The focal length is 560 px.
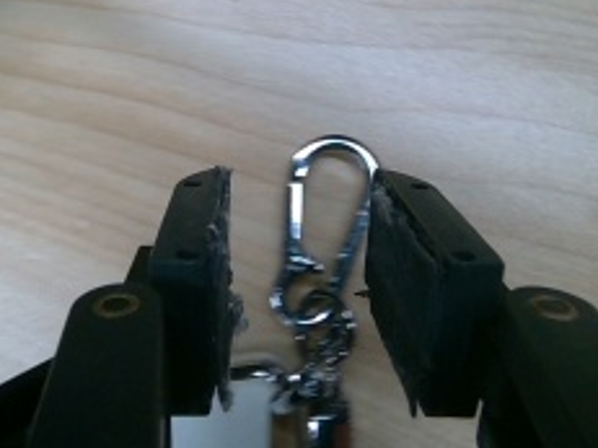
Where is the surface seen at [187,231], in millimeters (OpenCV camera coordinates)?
(-16, 1, 81)

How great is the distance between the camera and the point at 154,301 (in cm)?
7.1

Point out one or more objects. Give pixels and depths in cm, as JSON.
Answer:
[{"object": "keychain", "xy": [324, 275], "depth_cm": 13.6}, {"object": "silver carabiner", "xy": [332, 203], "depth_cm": 13.7}]

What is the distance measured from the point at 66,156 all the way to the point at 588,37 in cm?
13.2

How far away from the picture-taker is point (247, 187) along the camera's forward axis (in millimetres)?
136

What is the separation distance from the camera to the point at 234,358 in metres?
0.14

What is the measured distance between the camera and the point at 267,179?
5.36 inches

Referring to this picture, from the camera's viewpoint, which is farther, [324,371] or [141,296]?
[324,371]

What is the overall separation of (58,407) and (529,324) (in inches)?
2.12

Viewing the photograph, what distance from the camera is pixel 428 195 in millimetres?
93

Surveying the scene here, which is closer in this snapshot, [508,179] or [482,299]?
[482,299]

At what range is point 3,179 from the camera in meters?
0.13

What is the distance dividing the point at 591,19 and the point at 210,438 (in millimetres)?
133

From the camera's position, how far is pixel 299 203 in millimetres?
136

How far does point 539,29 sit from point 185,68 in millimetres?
88

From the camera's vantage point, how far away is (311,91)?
13.8 cm

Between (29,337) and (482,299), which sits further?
(29,337)

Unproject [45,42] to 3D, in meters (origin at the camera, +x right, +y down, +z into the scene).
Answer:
(-0.064, -0.046, 0.135)
